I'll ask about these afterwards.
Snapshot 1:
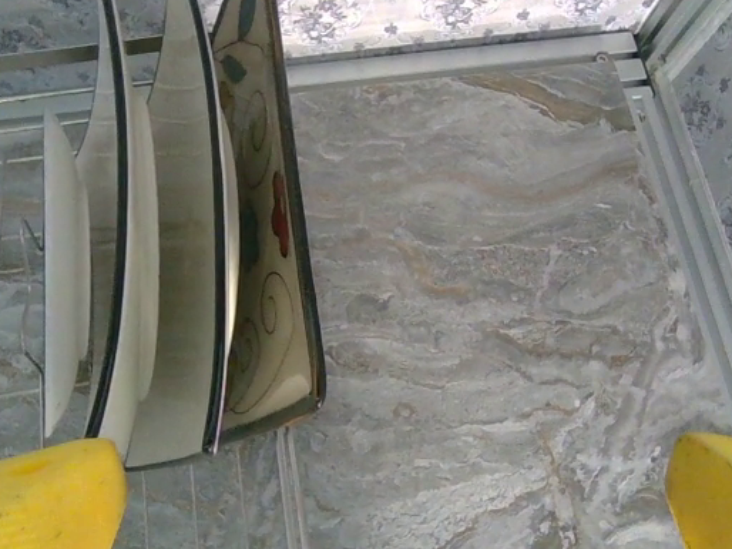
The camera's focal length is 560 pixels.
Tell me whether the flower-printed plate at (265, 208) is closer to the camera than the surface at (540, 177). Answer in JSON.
{"estimate": true}
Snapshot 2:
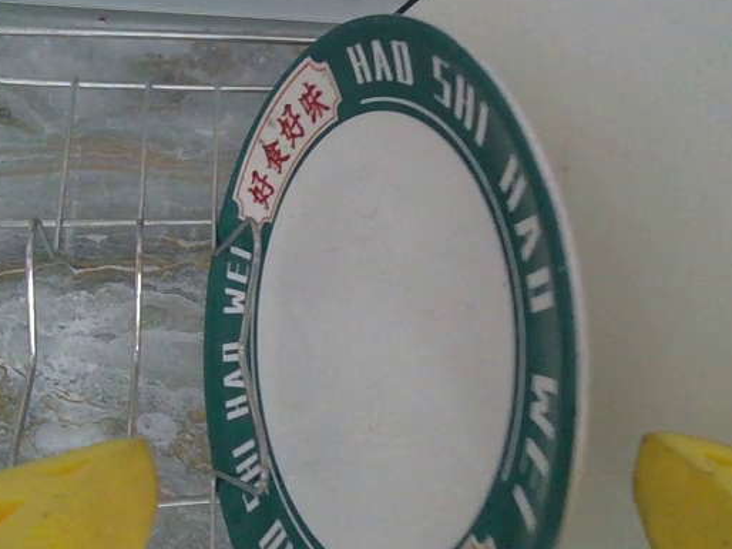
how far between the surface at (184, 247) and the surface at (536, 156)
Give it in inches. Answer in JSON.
{"estimate_in": 7.7}
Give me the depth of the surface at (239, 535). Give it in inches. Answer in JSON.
{"estimate_in": 7.8}
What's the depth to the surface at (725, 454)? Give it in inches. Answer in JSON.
{"estimate_in": 3.1}
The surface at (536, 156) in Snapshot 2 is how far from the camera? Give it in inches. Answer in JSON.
{"estimate_in": 3.8}
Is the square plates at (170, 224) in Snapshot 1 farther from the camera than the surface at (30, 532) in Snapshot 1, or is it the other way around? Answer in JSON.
{"estimate": "square plates at (170, 224) in Snapshot 1"}
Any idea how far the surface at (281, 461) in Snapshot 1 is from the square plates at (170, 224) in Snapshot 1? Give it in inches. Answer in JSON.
{"estimate_in": 8.5}
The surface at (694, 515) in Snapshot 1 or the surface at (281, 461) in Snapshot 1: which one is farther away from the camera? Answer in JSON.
{"estimate": "surface at (281, 461) in Snapshot 1"}
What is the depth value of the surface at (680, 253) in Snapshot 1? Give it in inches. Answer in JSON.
{"estimate_in": 16.8}
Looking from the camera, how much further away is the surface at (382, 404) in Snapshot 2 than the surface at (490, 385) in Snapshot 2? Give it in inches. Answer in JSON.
{"estimate_in": 1.4}
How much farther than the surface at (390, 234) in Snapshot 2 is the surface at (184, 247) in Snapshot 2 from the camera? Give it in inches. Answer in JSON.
{"estimate_in": 4.1}
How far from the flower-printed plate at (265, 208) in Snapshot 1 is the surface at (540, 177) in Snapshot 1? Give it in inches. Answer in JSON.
{"estimate_in": 10.6}
